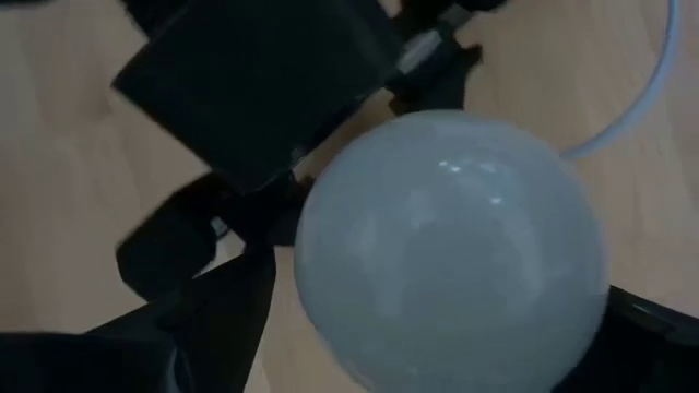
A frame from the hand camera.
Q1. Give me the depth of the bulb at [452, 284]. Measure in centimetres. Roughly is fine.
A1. 7 centimetres

